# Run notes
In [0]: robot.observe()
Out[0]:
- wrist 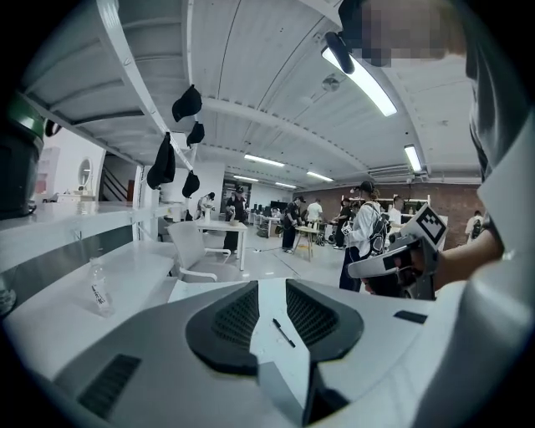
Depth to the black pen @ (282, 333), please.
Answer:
0.35 m, roughly.
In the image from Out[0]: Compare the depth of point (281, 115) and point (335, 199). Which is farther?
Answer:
Point (335, 199) is further away.
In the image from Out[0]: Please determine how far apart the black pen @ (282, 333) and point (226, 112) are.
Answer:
2.86 m or so.
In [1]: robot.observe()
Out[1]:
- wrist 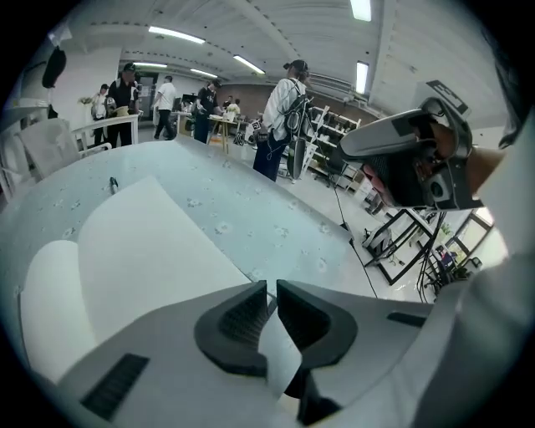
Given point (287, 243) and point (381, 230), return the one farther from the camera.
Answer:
Probably point (381, 230).
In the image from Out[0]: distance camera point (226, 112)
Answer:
Estimated at 1.82 m.
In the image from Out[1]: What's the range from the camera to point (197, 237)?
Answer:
About 0.15 m from the camera.
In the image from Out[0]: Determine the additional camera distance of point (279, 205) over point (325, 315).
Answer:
It's 4.81 m farther away.
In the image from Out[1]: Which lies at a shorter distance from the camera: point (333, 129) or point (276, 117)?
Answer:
Point (276, 117) is nearer the lens.
